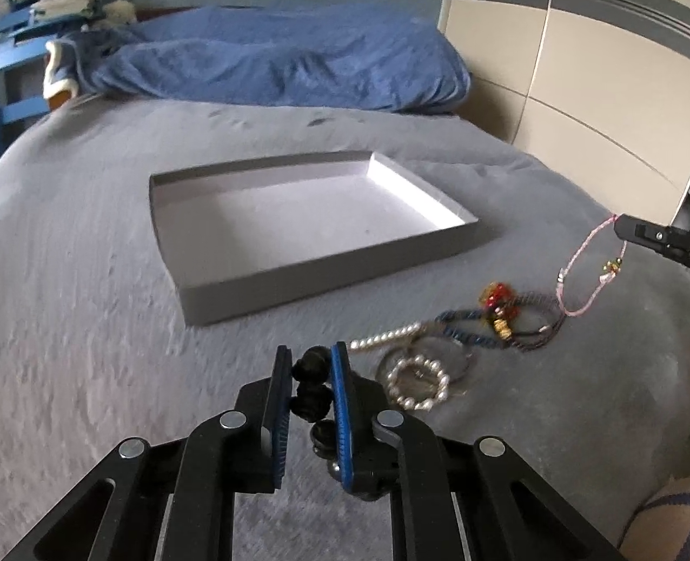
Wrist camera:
**The red charm near <497, 298> — depth (meters)?**
0.280 meters

**Is the point at <153, 423> more remote from the camera than the shallow grey tray near <216, 295>?**
no

**What is the true 3D distance from the red charm near <497, 298> to the shallow grey tray near <216, 295> (meters)?**
0.233 meters

**Checking: how far is the blue duvet near <270, 63> from my camera right now (meters)?**
0.810 meters

